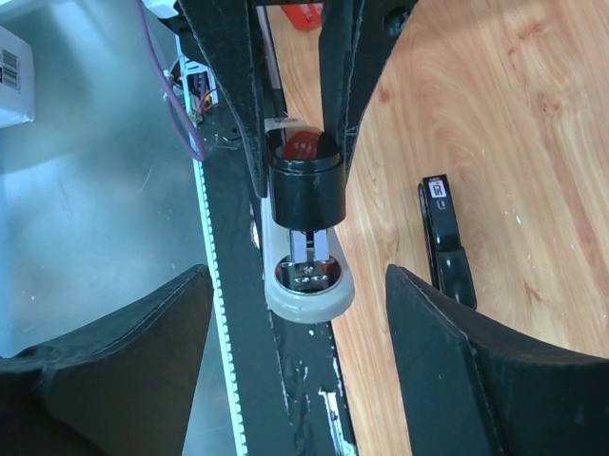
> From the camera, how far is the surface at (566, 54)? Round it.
17 inches
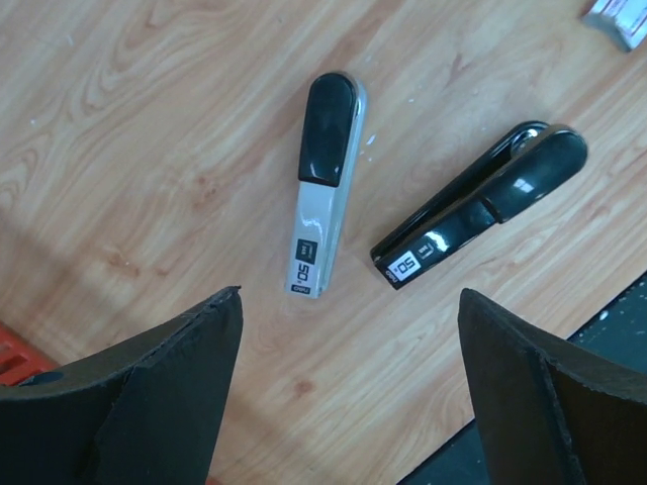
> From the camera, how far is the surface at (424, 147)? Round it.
12 inches
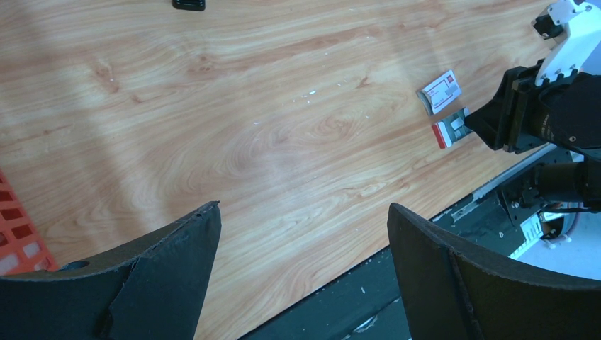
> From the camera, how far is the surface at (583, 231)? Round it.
21 inches
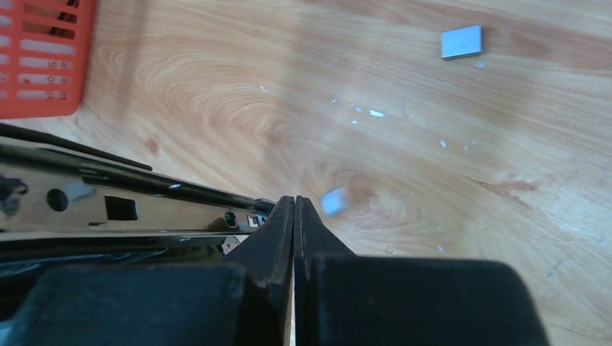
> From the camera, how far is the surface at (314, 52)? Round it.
8 inches
